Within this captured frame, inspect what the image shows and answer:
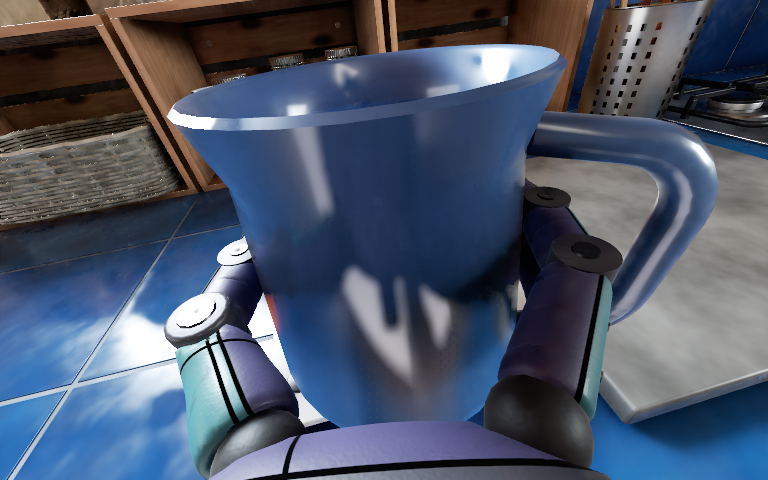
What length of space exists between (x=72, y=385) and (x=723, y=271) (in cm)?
55.5

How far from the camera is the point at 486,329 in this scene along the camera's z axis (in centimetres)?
6.9

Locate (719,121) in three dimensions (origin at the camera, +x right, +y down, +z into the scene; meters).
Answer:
(0.573, -0.202, 0.492)

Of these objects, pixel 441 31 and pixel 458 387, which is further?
pixel 441 31

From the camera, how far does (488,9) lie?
670mm

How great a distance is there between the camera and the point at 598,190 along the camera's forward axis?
0.355 meters

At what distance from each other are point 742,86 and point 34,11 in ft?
4.618

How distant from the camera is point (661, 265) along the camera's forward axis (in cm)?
7.4

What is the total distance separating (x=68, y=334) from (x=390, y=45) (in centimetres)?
56.0

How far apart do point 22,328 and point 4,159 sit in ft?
0.975

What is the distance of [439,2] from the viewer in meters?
0.643

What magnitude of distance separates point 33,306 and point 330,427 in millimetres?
396

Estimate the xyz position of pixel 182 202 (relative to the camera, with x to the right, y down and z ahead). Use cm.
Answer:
(-35.9, -6.7, 51.4)

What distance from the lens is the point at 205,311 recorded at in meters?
0.062

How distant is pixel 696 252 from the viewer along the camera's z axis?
0.257 m

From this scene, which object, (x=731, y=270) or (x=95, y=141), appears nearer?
(x=731, y=270)

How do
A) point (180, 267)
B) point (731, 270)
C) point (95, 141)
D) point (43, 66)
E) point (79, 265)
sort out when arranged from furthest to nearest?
point (43, 66) > point (95, 141) > point (79, 265) > point (180, 267) > point (731, 270)

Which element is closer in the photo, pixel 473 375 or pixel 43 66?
pixel 473 375

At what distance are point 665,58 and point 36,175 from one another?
0.970m

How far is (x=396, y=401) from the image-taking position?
71 millimetres

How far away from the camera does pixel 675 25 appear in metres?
0.404

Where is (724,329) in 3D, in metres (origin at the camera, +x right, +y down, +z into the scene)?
(0.235, 0.062, 0.199)

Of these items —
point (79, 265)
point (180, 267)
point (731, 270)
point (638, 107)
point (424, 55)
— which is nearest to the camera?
point (424, 55)
